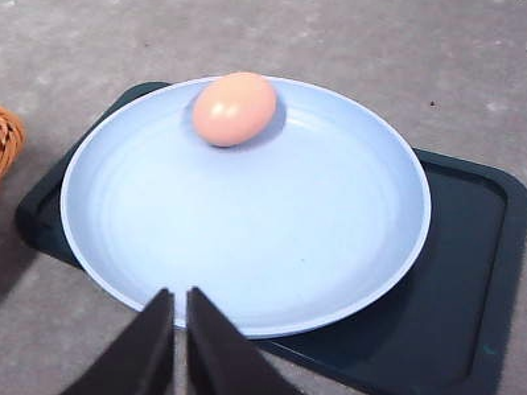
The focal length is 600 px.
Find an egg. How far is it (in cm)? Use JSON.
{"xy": [235, 107], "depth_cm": 36.1}
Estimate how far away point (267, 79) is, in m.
0.392
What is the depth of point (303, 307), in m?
0.291
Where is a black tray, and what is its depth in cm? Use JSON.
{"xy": [423, 349], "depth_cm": 27.9}
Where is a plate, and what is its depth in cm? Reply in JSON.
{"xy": [296, 223], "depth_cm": 33.4}
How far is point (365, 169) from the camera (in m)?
0.353
